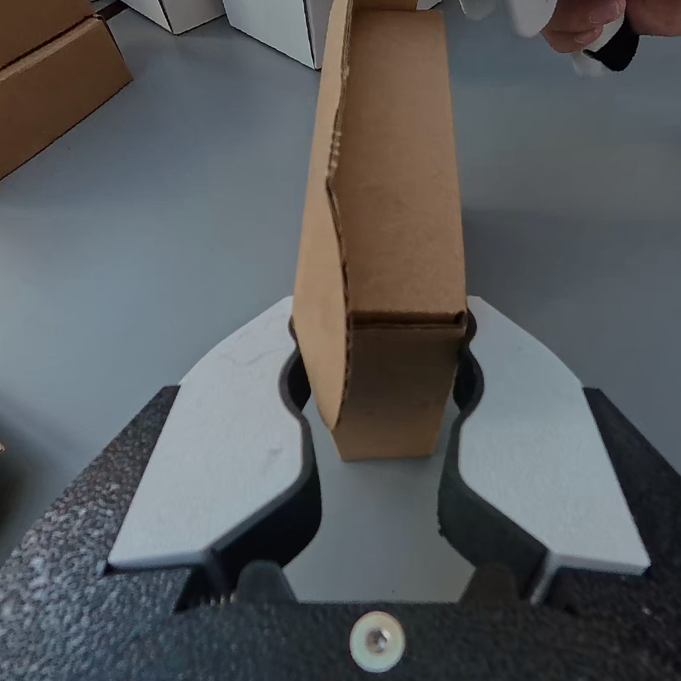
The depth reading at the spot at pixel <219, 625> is 5.2 cm.
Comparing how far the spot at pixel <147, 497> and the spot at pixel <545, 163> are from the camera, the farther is the spot at pixel <545, 163>.
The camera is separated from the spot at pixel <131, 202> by 28.5 cm.
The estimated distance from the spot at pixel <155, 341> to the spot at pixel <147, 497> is 17.1 cm.
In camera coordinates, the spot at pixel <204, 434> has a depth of 8.3 cm.
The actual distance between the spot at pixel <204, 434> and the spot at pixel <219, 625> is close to 3.6 cm.
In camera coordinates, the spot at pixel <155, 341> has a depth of 23.1 cm.
